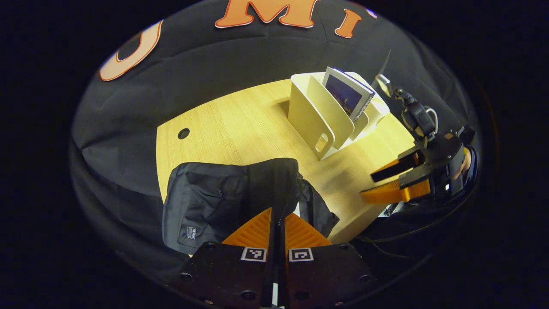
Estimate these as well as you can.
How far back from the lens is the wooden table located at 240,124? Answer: around 47.3 centimeters
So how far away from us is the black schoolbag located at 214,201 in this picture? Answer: around 30.2 centimeters
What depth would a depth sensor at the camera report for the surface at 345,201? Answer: around 35.2 centimeters
